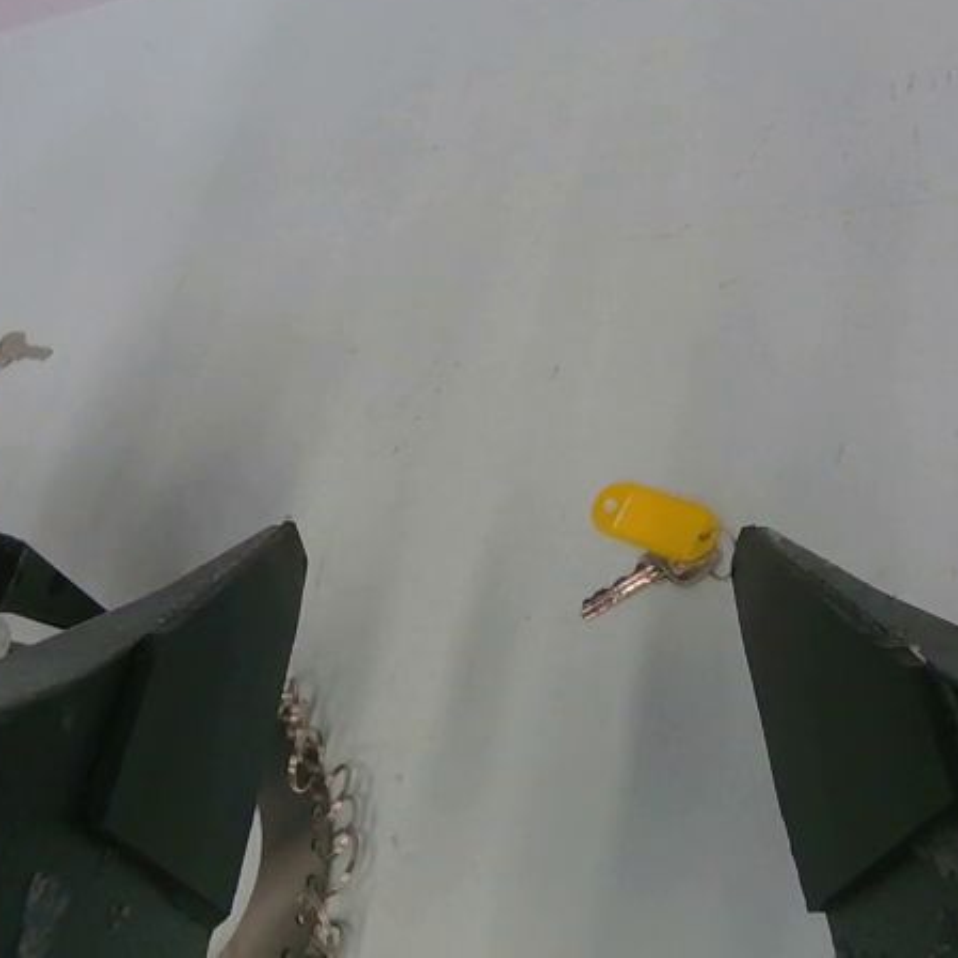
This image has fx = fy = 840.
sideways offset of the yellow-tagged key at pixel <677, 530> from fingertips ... Right 5.5 cm
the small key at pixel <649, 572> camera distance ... 29.2 cm
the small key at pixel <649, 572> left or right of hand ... Right
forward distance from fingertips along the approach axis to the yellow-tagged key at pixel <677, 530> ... 8.2 cm
